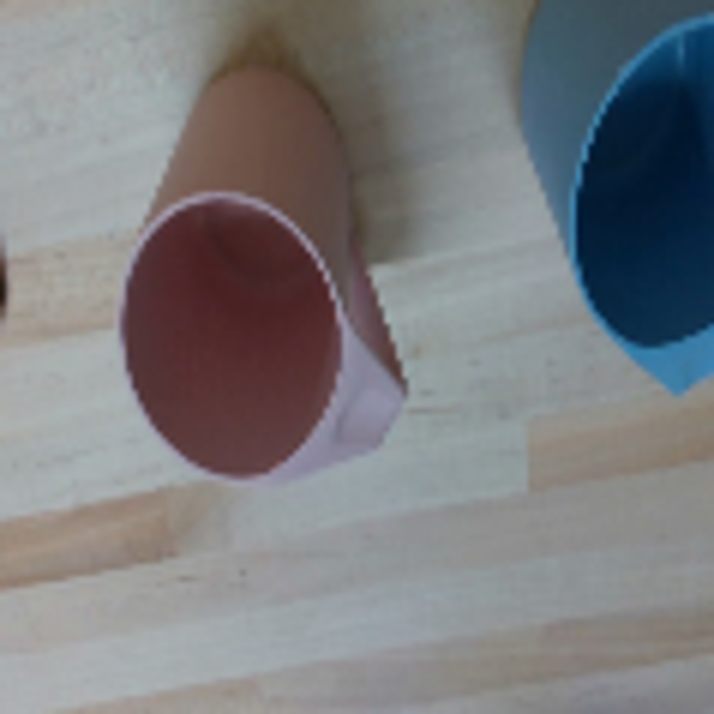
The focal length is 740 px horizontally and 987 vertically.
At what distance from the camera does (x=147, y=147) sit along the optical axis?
12.85 inches

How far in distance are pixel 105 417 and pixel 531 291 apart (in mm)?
216

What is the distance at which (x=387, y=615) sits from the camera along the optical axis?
427 mm

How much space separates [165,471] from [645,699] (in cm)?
30.5

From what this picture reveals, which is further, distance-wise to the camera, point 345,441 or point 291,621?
point 291,621

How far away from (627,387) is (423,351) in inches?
4.17

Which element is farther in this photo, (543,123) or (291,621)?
(291,621)

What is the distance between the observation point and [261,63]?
1.028ft

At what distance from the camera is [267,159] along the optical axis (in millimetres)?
257

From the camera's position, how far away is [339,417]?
0.26 m

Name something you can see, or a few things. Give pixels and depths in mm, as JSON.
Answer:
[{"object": "pink mug", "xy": [255, 321], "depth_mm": 324}, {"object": "blue mug", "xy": [657, 171], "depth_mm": 329}]

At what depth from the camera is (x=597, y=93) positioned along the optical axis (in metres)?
0.24

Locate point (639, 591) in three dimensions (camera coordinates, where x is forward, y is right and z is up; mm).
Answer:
(424, 161, -100)

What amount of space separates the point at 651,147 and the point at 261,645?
0.29 metres

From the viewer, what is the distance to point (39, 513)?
397 mm

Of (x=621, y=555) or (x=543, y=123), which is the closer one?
(x=543, y=123)

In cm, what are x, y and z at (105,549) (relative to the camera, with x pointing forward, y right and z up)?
(40.6, -13.6, -7.8)

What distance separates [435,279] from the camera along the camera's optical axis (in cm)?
35.2
